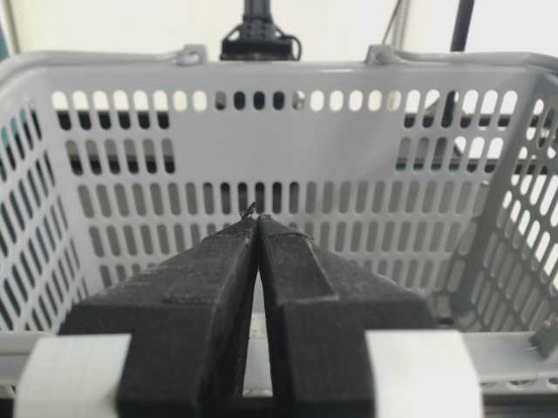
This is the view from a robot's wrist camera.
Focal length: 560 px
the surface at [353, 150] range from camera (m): 0.465
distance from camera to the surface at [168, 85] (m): 0.409
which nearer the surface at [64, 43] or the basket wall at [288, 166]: basket wall at [288, 166]
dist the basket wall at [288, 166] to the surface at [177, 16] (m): 0.771
